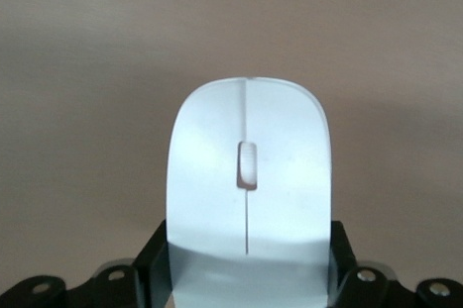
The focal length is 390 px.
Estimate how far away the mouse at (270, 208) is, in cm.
13.4
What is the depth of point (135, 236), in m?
0.272
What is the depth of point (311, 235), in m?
0.129
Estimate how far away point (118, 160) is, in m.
0.266
